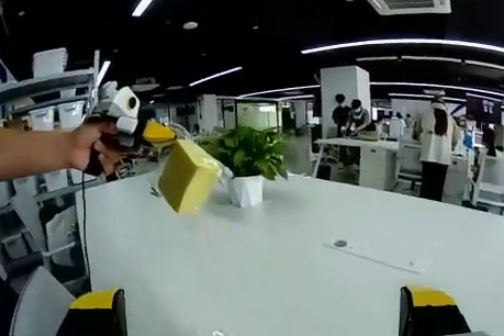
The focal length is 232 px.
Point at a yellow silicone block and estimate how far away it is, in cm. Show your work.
Pixel: (187, 176)
Opposite edges: (172, 208), (201, 148)
Size in pixels = sqrt((201 - 172)**2 + (208 - 148)**2) = 67 px
Real size ~ 8.9 cm
Depth = focal length * real size / size in pixels = 232 * 8.9 / 67 = 30.8 cm
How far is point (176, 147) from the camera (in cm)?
30.1
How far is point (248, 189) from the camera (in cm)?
89.8
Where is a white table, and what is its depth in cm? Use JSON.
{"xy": [371, 304], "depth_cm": 38.0}
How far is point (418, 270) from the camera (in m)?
0.446
